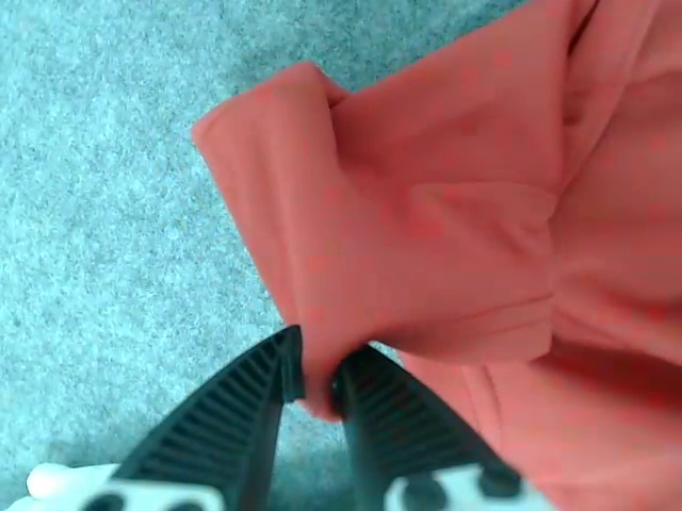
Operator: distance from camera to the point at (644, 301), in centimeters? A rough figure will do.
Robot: 15 cm.
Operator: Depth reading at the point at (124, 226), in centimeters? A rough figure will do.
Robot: 22 cm.
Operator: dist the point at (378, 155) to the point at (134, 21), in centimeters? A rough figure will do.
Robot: 12 cm.
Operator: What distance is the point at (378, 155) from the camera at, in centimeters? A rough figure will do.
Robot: 16 cm.
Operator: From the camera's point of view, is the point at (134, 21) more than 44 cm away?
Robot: No.
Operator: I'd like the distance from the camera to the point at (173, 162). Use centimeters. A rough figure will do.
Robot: 21 cm.
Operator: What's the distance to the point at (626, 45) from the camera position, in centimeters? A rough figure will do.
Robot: 14 cm.
